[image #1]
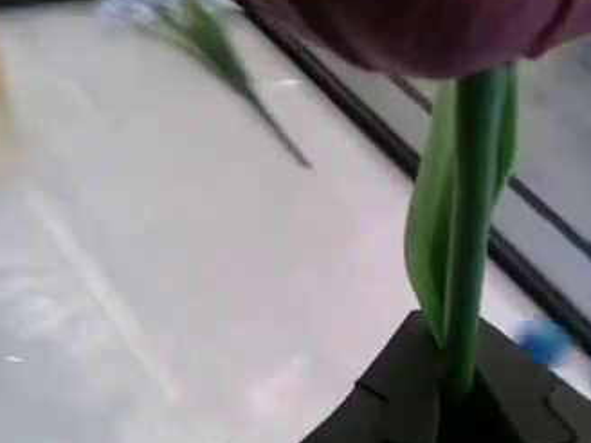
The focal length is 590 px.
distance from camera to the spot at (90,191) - 52 centimetres
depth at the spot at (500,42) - 6 centimetres
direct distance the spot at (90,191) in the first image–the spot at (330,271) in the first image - 21 centimetres
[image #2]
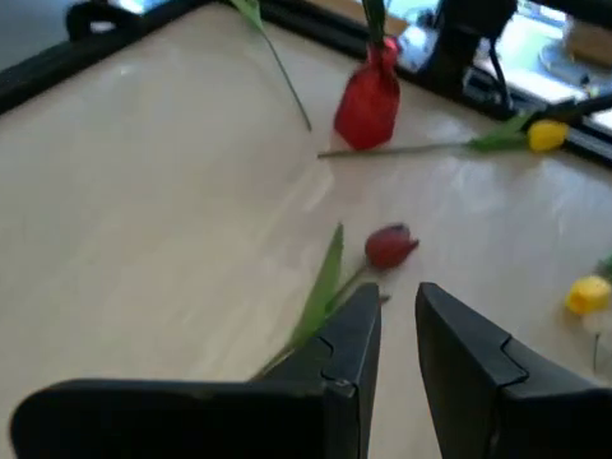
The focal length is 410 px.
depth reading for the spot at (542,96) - 56 centimetres
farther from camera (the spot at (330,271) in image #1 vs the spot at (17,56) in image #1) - the spot at (17,56) in image #1
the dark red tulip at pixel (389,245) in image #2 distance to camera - 36 centimetres
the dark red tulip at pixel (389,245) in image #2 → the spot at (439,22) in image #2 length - 33 centimetres
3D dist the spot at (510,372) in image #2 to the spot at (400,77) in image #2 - 58 centimetres
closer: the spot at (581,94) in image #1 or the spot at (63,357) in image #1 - the spot at (63,357) in image #1
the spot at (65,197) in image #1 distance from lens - 52 centimetres
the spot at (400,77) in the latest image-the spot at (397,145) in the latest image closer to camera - the spot at (397,145) in the latest image
